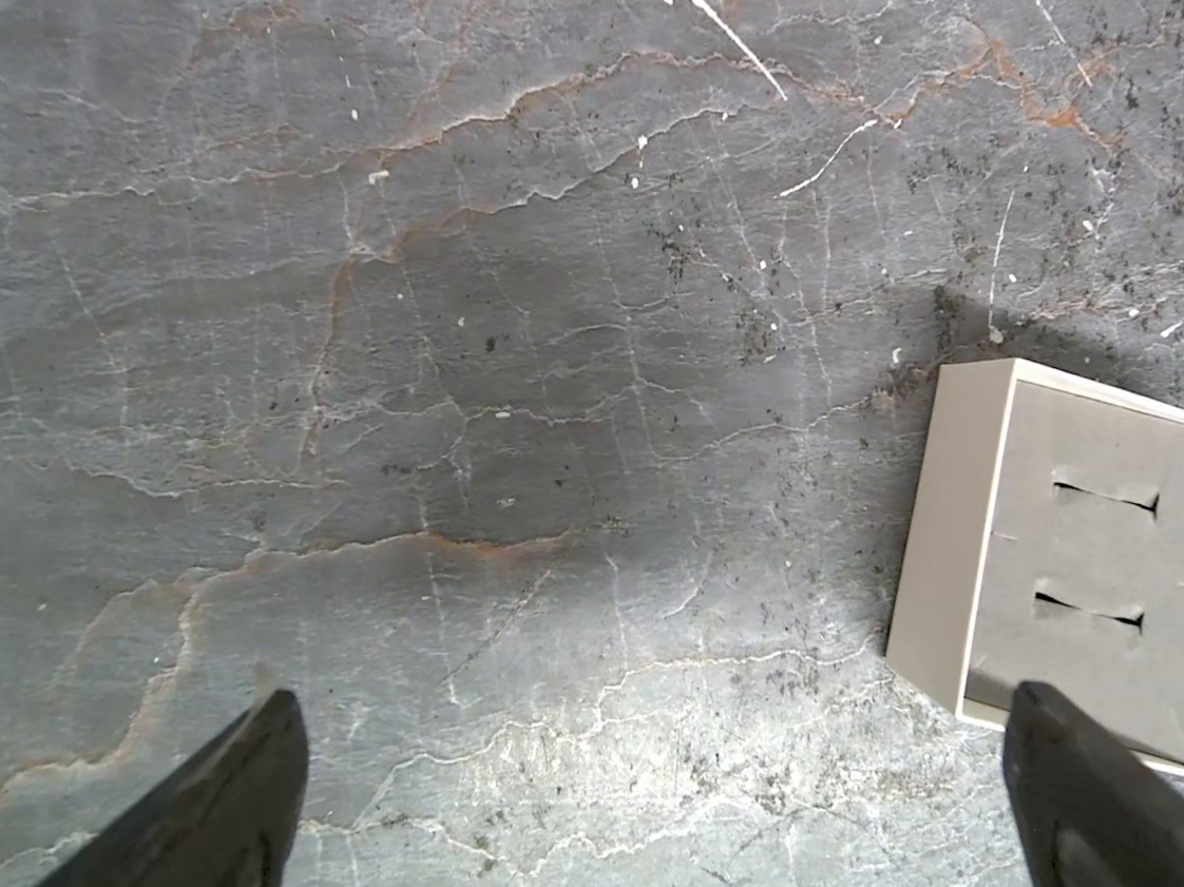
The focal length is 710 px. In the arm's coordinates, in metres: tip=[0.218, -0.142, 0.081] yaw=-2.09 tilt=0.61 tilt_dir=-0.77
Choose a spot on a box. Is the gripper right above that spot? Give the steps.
Box: pixel (1099, 508)
Going straight down, the gripper lands at: (605, 606)
Gap right in the picture ≈ 0.111 m
Gap up in the picture ≈ 0.021 m
Picture right, in the arm's axes = (cos(yaw), sin(yaw)) = (cos(-2.09), sin(-2.09)) = (-0.496, -0.868)
Picture up, in the arm's axes = (-sin(yaw), cos(yaw)) = (0.868, -0.496)
Move = gap right × picture right + gap up × picture up = 0.111 × (-0.496, -0.868) + 0.021 × (0.868, -0.496) = (-0.037, -0.107) m
Target = tip + move = (0.218, -0.142) + (-0.037, -0.107) = (0.181, -0.249) m
Distance to move = √((-0.037)² + (-0.107)²) = 0.113 m
Lined up (within 0.02 m)? 0.113 ≥ 0.02, so no
